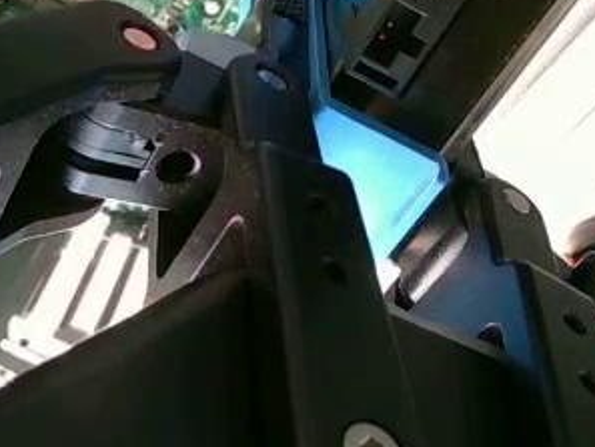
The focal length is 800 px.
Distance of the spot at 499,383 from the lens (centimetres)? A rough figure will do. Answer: About 9cm
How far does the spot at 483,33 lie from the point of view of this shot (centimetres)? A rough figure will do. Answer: About 13cm
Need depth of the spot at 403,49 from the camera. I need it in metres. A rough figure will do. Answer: About 0.13m
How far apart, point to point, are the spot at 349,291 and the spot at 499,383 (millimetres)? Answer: About 23mm
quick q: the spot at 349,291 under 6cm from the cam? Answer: No
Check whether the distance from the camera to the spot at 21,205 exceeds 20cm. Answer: No
